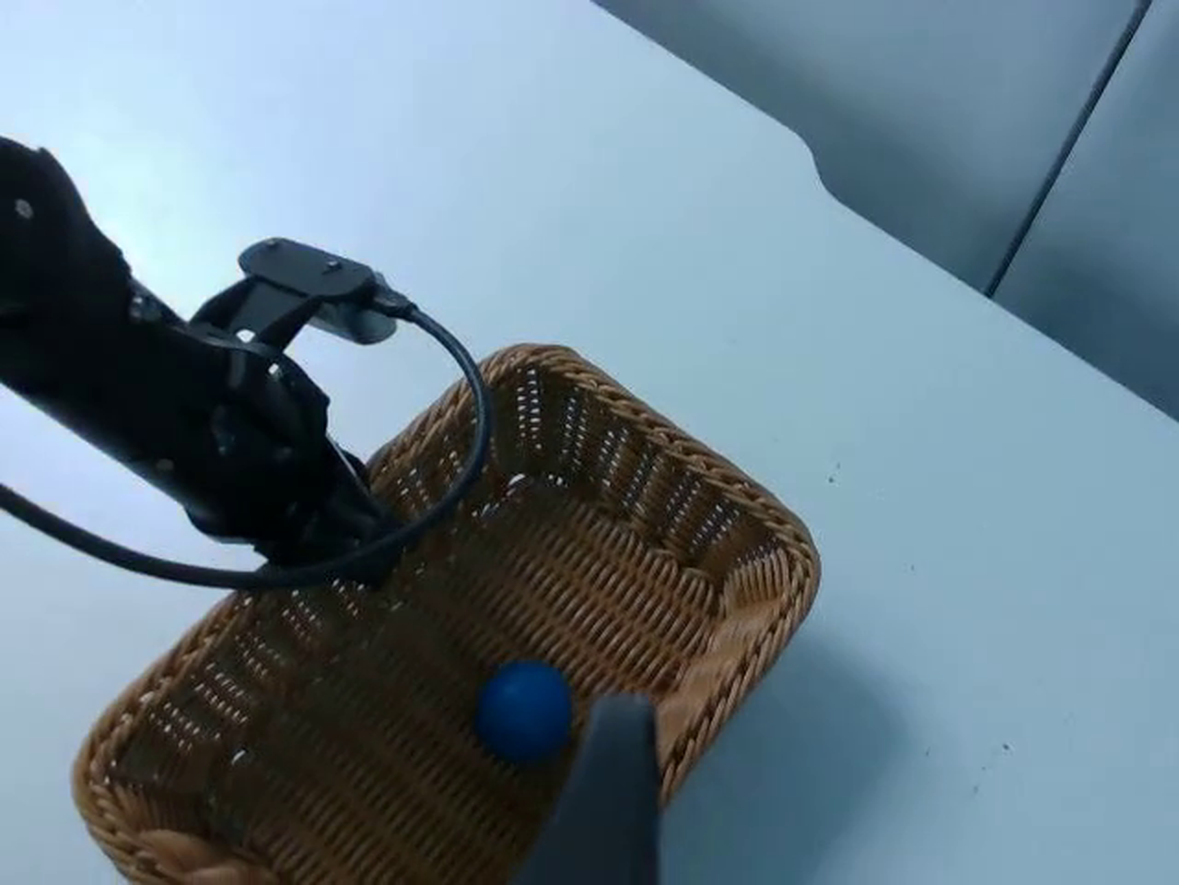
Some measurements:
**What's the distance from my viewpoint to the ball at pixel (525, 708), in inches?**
About 19.3 inches from the camera.

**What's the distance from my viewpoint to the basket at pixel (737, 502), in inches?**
About 20.8 inches from the camera.

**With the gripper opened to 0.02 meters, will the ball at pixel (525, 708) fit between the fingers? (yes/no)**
No.

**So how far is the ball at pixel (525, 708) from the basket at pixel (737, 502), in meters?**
About 0.137 meters, straight-line.

